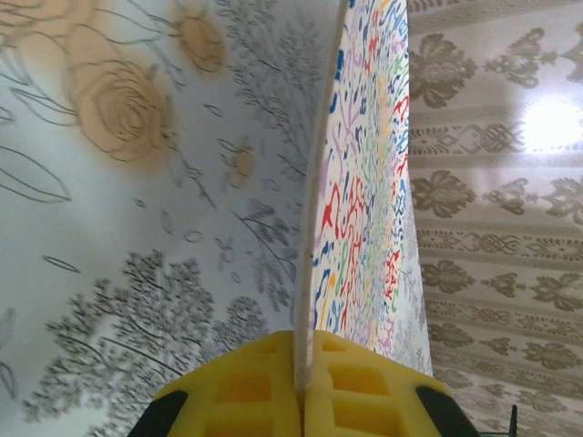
Q1. From the camera's point of view, which is nearer: the spot at pixel 26,25 or the point at 364,181?
A1. Looking at the spot at pixel 26,25 and the point at 364,181, what sits nearer the lens is the spot at pixel 26,25.

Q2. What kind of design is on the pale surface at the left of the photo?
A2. It has dark line drawings of flowers and leaves, with soft orange patches on some of the blooms.

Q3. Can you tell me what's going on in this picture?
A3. A yellow gripper is positioned at the edge of a thin, flat item covered in multicoloured markings, with a floral-patterned surface on the left and a beige patterned one on the right.

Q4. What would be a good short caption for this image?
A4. Yellow gripper among colourful patterns

